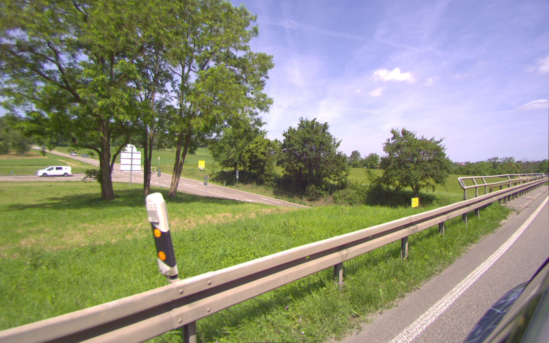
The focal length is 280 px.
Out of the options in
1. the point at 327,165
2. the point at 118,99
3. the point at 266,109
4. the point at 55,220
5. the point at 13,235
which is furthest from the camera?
the point at 327,165

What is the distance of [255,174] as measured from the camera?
55047 mm

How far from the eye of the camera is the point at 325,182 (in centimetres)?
4489

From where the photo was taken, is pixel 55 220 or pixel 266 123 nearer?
pixel 55 220

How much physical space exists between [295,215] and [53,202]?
16722mm

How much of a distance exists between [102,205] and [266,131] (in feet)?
136

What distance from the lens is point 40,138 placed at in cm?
1757

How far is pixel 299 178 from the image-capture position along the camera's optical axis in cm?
4495

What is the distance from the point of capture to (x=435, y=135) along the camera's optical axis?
104 ft

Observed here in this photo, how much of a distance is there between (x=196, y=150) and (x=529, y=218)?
76.0ft

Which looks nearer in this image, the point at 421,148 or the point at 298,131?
the point at 421,148

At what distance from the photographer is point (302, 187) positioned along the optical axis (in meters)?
46.2

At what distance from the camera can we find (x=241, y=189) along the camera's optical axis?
2043 inches

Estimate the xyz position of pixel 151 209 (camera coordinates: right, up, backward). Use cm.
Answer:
(-563, -188, -1339)

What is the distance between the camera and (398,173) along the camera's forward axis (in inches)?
1227

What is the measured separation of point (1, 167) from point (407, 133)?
71070 mm

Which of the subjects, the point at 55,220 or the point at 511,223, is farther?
the point at 55,220

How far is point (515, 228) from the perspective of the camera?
7.41m

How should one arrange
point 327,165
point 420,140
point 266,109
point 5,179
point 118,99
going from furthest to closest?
point 5,179 → point 327,165 → point 420,140 → point 266,109 → point 118,99

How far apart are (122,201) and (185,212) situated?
24.0 ft

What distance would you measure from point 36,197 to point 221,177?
3973cm

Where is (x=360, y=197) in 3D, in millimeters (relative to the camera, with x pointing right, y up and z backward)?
(12134, -3850, -38278)

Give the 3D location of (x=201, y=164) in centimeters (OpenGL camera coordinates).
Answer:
(-1682, 94, -6866)
